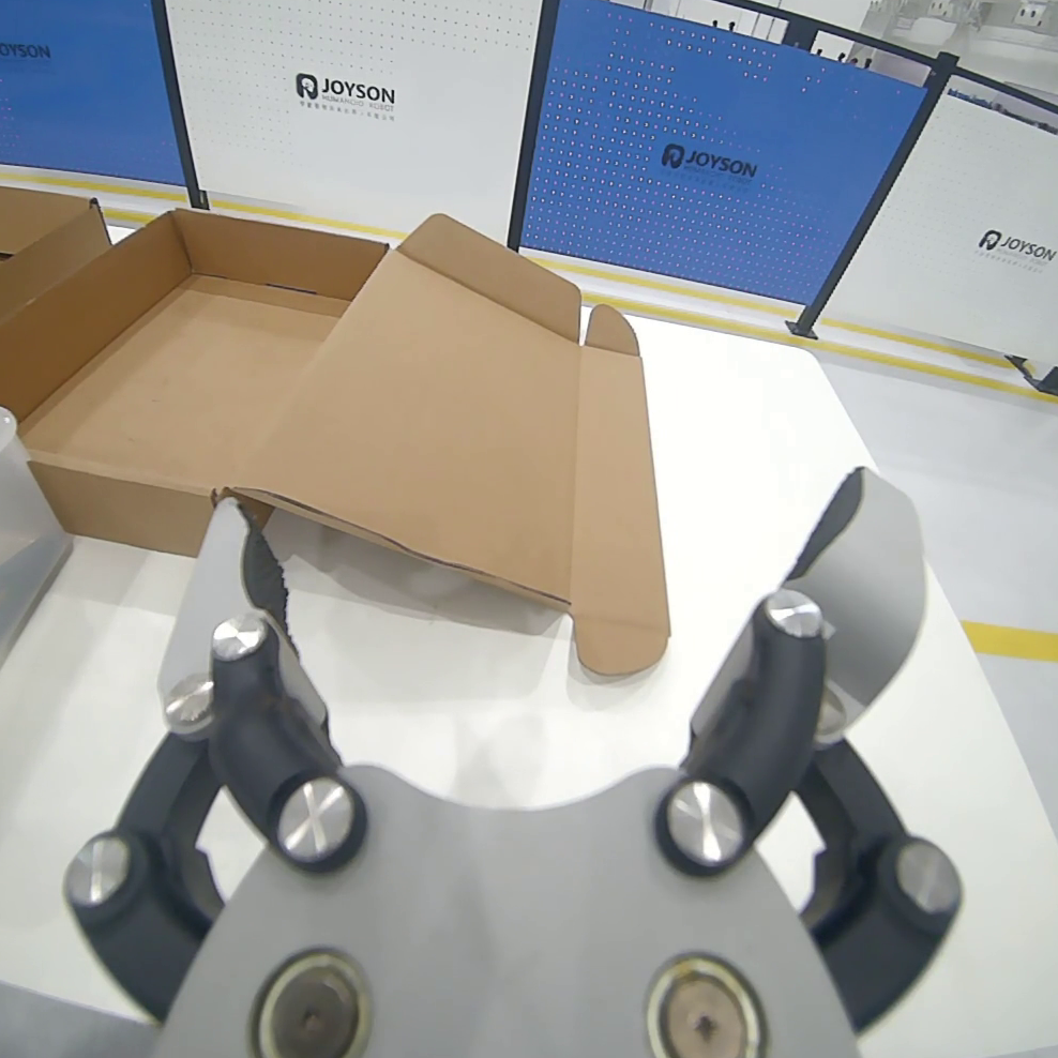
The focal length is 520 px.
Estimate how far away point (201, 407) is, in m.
0.388
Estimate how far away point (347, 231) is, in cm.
237.1
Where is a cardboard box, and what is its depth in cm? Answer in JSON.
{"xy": [442, 417], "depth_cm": 35.9}
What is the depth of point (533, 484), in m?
0.360
